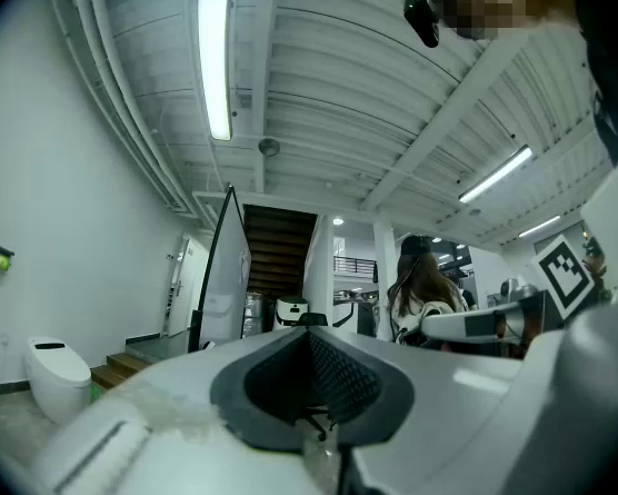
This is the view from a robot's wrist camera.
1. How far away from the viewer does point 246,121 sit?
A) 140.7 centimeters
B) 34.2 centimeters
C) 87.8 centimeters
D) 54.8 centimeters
A)
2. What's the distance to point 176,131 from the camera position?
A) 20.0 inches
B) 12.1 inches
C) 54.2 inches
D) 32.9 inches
C)
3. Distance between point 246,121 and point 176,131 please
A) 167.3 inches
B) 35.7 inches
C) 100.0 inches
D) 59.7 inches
B)
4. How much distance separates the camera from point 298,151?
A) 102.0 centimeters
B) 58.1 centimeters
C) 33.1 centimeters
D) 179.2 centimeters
D)
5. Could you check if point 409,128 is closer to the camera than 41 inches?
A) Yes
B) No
B)
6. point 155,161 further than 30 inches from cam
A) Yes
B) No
A)
